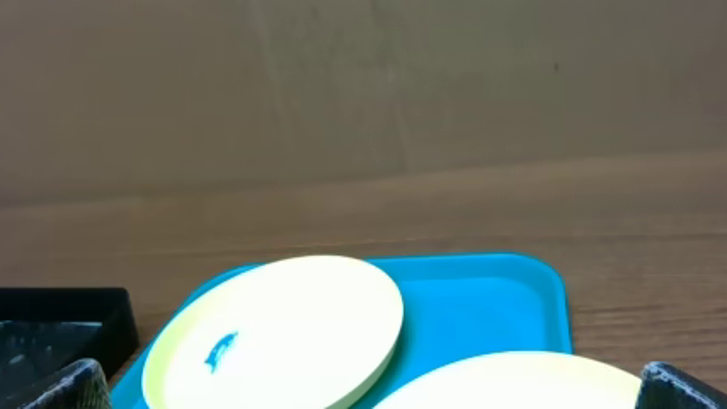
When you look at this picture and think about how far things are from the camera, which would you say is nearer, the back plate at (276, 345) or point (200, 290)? back plate at (276, 345)
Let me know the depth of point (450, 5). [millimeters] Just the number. 554
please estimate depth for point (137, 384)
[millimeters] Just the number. 395
